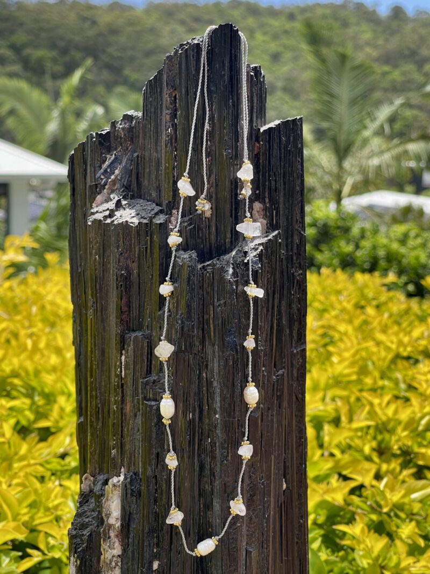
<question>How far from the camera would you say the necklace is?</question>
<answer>about 47.0 centimetres</answer>
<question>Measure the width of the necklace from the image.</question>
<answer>about 5.2 centimetres</answer>
